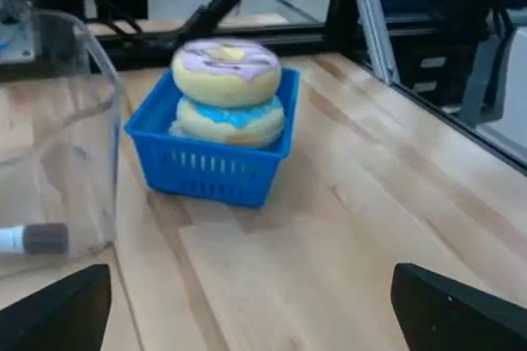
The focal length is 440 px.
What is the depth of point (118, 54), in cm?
49.8
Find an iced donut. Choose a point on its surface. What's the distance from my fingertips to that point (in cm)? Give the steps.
Where the fingertips would meet: pixel (255, 279), depth ≈ 11.0 cm
Iced donut: pixel (228, 71), depth ≈ 29.9 cm
Ahead = object depth − fingertip depth = 29.9 − 11.0 = 18.9 cm
Right of the fingertips ≈ -0.1 cm
Down from the fingertips ≈ -11.0 cm
Straight-line distance = √(ahead² + right² + down²) = √(18.9² + (-0.1)² + (-11.0)²) = 21.9 cm
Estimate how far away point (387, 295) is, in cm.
26.9
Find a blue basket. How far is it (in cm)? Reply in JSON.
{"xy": [198, 168], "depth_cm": 30.6}
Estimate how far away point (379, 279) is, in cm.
27.9
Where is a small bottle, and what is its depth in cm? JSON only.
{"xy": [40, 239], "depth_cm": 25.7}
